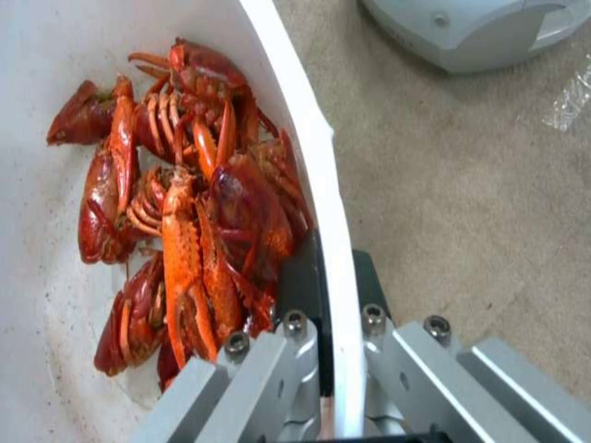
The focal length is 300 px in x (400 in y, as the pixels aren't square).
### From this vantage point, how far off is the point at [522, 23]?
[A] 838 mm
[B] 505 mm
B

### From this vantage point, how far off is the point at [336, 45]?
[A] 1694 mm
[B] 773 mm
B

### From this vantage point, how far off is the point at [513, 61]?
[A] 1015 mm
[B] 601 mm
B

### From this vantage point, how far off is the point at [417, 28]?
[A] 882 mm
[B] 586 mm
B

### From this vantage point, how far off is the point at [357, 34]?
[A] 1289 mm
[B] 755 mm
B

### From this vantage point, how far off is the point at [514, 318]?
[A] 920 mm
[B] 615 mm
B

